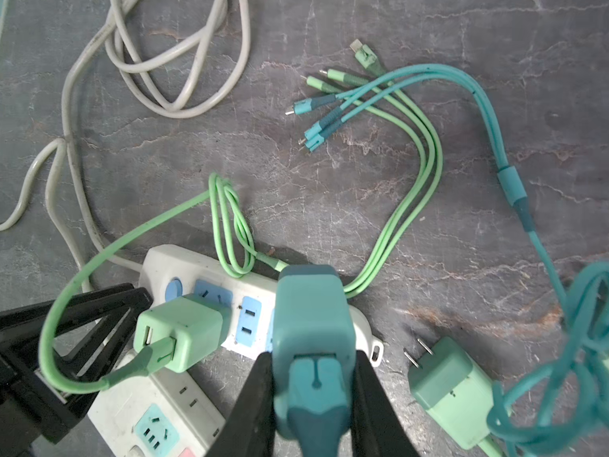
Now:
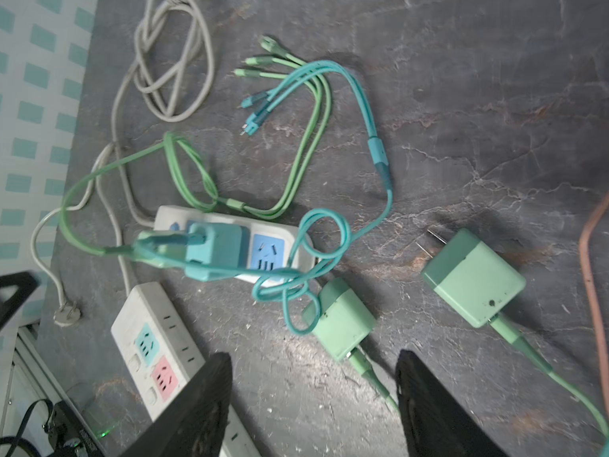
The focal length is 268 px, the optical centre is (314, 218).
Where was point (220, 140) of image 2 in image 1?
[258, 150]
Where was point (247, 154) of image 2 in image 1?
[302, 173]
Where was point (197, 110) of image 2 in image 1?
[218, 105]
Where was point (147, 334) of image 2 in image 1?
[156, 419]
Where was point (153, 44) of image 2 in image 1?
[136, 2]
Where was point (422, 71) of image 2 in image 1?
[558, 92]
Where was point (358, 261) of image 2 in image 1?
[471, 316]
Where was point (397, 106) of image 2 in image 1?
[524, 132]
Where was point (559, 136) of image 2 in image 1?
out of view
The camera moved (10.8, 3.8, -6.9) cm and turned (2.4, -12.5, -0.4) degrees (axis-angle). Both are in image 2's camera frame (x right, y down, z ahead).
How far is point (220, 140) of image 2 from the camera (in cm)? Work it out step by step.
In image 1: (258, 150)
Lens distortion: small
Corrected for the turn = (258, 150) rotated by (-2.4, 12.5, 0.4) degrees = (318, 163)
Disparity in x = 318 - 220 = 98 px
Pixels from centre = 318 - 314 = 4 px
Depth = (focal length * move right - pixels from centre * move ahead) / disparity = (268 * 10.8 - 4 * (-6.9)) / 98 = (2894.4 - (-27.6)) / 98 = 2922 / 98 = 29.8 cm
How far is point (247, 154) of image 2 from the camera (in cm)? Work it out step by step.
In image 1: (302, 173)
Lens distortion: small
Corrected for the turn = (302, 173) rotated by (-2.4, 12.5, 0.4) degrees = (361, 184)
Disparity in x = 361 - 247 = 114 px
Pixels from centre = 361 - 314 = 47 px
Depth = (focal length * move right - pixels from centre * move ahead) / disparity = (268 * 10.8 - 47 * (-6.9)) / 114 = (2894.4 - (-324.3)) / 114 = 3218.7 / 114 = 28.2 cm
